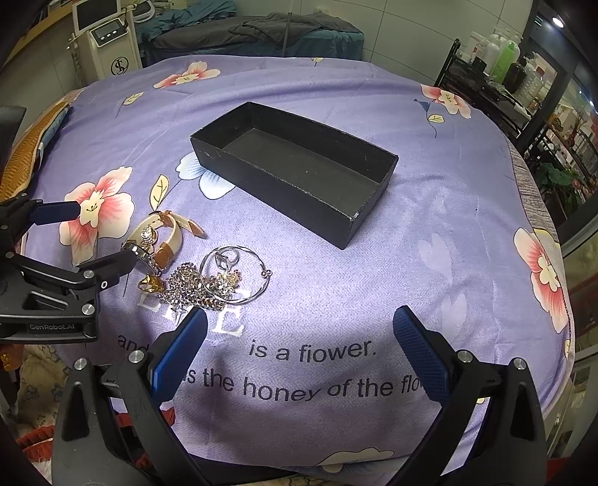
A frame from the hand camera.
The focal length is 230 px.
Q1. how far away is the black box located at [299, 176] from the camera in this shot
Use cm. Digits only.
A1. 23.1

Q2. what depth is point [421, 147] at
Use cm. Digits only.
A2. 26.4

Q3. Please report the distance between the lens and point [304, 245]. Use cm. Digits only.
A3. 19.0

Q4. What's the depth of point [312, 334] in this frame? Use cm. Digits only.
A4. 15.1

